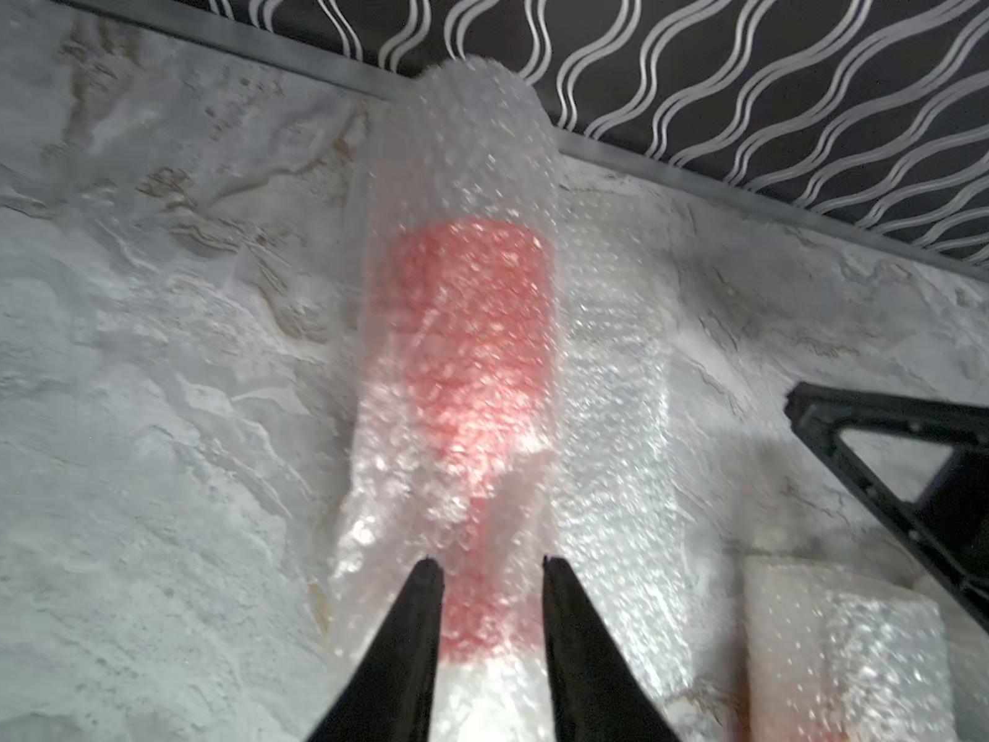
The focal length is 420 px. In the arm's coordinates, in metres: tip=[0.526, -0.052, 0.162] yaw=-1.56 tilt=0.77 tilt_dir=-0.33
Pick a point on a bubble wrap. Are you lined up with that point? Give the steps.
Bubble wrap: pixel (848, 666)
Spot straight below the gripper: (417, 516)
Gap right in the image ≈ 0.214 m
Gap up in the image ≈ -0.070 m
Image right, in the arm's axes = (cos(yaw), sin(yaw)) = (cos(-1.56), sin(-1.56)) = (0.011, -1.000)
Image up, in the arm's axes = (-sin(yaw), cos(yaw)) = (1.000, 0.011)
Move = gap right · image right + gap up · image up = 0.214 · (0.011, -1.000) + (-0.070) · (1.000, 0.011) = (-0.068, -0.215) m
Goal = tip + move = (0.526, -0.052) + (-0.068, -0.215) = (0.458, -0.267) m
Distance to move = √((-0.068)² + (-0.215)²) = 0.225 m
Lined up (within 0.02 m)? 0.225 ≥ 0.02, so no
